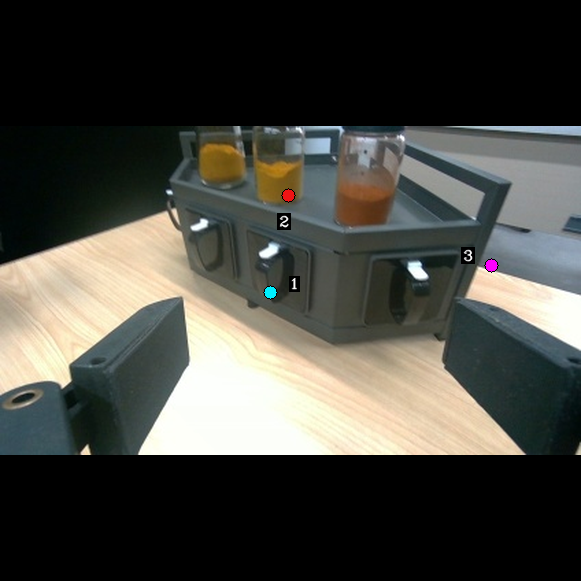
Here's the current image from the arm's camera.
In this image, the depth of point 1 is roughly 0.27 m.
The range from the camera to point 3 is 1.70 m.
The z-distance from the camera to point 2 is 0.34 m.
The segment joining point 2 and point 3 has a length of 1.78 m.
